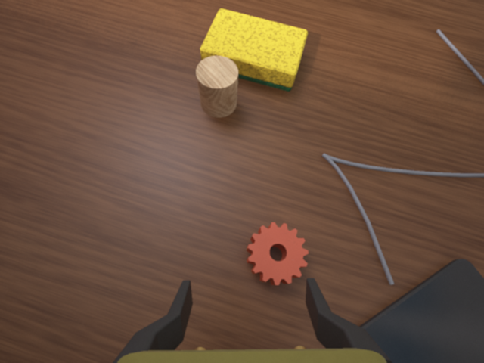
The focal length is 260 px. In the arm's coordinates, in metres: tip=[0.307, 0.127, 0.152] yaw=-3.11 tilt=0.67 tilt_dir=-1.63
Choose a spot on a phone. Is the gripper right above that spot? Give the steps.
Phone: at (435, 319)
Going straight down, the gripper lands at: (241, 289)
Offset right in the image ≈ 0.165 m
Offset up in the image ≈ -0.026 m
Image right, in the arm's axes = (cos(yaw), sin(yaw)) = (cos(-3.11), sin(-3.11)) = (-1.000, -0.032)
Image up, in the arm's axes = (-sin(yaw), cos(yaw)) = (0.032, -1.000)
Move = offset right · image right + offset up · image up = 0.165 · (-1.000, -0.032) + (-0.026) · (0.032, -1.000) = (-0.166, 0.021) m
New position = tip + move = (0.307, 0.127) + (-0.166, 0.021) = (0.141, 0.148) m
Length of the move = √((-0.166)² + 0.021²) = 0.167 m
Lined up (within 0.02 m)? 0.167 ≥ 0.02, so no
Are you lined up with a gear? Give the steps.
Gear: at (286, 249)
Going straight down, the gripper lands at: (241, 289)
Offset right in the image ≈ 0.039 m
Offset up in the image ≈ 0.031 m
Image right, in the arm's axes = (cos(yaw), sin(yaw)) = (cos(-3.11), sin(-3.11)) = (-1.000, -0.032)
Image up, in the arm's axes = (-sin(yaw), cos(yaw)) = (0.032, -1.000)
Move = offset right · image right + offset up · image up = 0.039 · (-1.000, -0.032) + 0.031 · (0.032, -1.000) = (-0.038, -0.032) m
New position = tip + move = (0.307, 0.127) + (-0.038, -0.032) = (0.269, 0.095) m
Length of the move = √((-0.038)² + (-0.032)²) = 0.050 m
Lined up (within 0.02 m)? 0.050 ≥ 0.02, so no
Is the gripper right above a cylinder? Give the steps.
Cylinder: at (217, 85)
Going straight down, the gripper lands at: (241, 289)
Offset right in the image ≈ -0.023 m
Offset up in the image ≈ 0.184 m
Image right, in the arm's axes = (cos(yaw), sin(yaw)) = (cos(-3.11), sin(-3.11)) = (-1.000, -0.032)
Image up, in the arm's axes = (-sin(yaw), cos(yaw)) = (0.032, -1.000)
Move = offset right · image right + offset up · image up = -0.023 · (-1.000, -0.032) + 0.184 · (0.032, -1.000) = (0.029, -0.183) m
New position = tip + move = (0.307, 0.127) + (0.029, -0.183) = (0.336, -0.056) m
Length of the move = √(0.029² + (-0.183)²) = 0.185 m
Lined up (within 0.02 m)? 0.185 ≥ 0.02, so no
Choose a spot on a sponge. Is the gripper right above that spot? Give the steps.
Sponge: at (256, 48)
Going straight down, the gripper lands at: (241, 289)
Offset right in the image ≈ 0.020 m
Offset up in the image ≈ 0.255 m
Image right, in the arm's axes = (cos(yaw), sin(yaw)) = (cos(-3.11), sin(-3.11)) = (-1.000, -0.032)
Image up, in the arm's axes = (-sin(yaw), cos(yaw)) = (0.032, -1.000)
Move = offset right · image right + offset up · image up = 0.020 · (-1.000, -0.032) + 0.255 · (0.032, -1.000) = (-0.012, -0.256) m
New position = tip + move = (0.307, 0.127) + (-0.012, -0.256) = (0.295, -0.129) m
Length of the move = √((-0.012)² + (-0.256)²) = 0.256 m
Lined up (within 0.02 m)? 0.256 ≥ 0.02, so no
